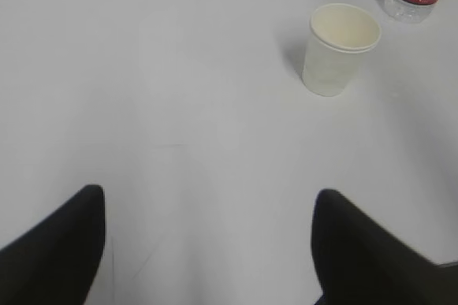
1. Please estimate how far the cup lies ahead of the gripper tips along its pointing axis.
13.1 inches
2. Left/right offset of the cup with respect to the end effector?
right by 5.9 inches
